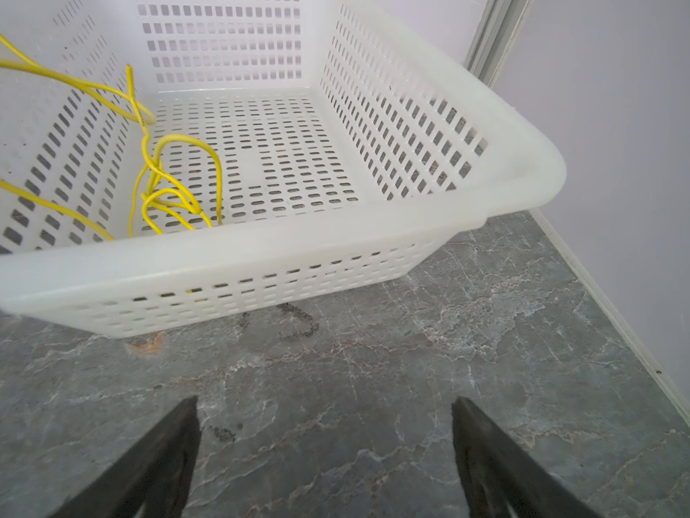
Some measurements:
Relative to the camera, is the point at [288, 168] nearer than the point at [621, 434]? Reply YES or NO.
NO.
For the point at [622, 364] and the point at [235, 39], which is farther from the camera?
The point at [235, 39].
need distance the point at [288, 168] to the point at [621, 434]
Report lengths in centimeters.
27.8 centimetres.
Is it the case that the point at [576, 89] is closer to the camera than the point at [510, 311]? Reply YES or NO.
NO.
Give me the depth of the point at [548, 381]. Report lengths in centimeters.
18.6 centimetres.
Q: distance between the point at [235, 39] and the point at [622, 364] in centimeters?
42.4 centimetres.
